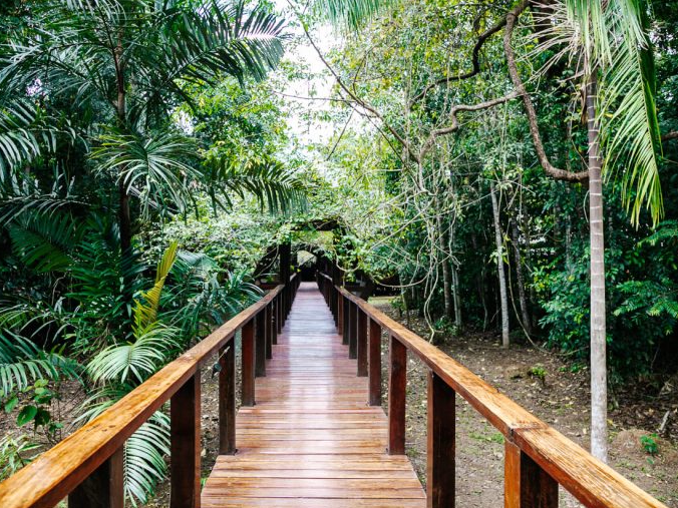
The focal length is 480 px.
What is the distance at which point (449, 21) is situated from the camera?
19.5 ft

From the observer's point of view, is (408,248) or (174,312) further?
(408,248)

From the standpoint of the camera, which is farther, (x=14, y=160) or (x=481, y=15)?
(x=481, y=15)

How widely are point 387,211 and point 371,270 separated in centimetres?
164

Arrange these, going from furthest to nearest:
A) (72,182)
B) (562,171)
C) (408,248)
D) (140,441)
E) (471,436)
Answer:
(408,248) → (471,436) → (562,171) → (72,182) → (140,441)

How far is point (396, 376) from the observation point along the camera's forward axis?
9.37 feet

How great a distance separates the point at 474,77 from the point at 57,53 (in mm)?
5320

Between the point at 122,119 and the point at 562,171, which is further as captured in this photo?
the point at 562,171

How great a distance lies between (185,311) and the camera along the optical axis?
3492 millimetres

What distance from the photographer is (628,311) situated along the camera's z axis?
5522 mm

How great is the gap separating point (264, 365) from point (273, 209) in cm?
188

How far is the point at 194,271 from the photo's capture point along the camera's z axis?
4.00 meters

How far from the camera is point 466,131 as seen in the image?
760 centimetres

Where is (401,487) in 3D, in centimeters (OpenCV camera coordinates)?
(33, 122, 253)

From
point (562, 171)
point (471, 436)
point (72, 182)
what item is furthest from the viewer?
point (471, 436)

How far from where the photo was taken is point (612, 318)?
5.96 m

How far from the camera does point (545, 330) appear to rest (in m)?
8.95

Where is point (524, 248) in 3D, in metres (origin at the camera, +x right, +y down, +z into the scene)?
(3.36, -0.09, 8.82)

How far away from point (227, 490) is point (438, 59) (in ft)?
18.5

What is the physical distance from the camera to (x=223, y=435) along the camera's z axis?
9.60 ft

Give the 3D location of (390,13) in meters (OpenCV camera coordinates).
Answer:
(0.63, -2.97, 5.92)

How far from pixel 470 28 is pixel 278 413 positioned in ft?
17.5

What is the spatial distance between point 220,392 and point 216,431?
2.67 metres
